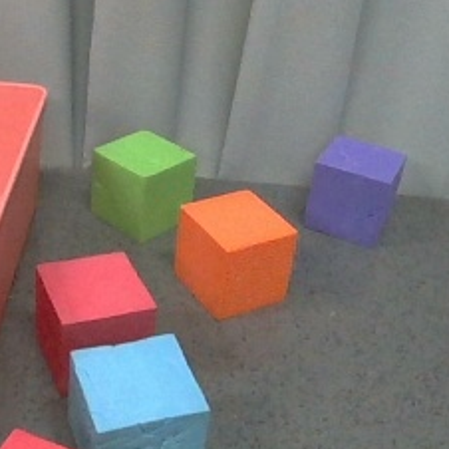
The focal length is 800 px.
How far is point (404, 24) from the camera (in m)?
0.639
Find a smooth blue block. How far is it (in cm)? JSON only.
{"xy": [138, 406], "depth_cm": 40.4}
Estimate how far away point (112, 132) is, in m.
0.701
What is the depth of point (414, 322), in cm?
56.9
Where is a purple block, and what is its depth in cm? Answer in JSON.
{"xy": [354, 173], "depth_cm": 62.1}
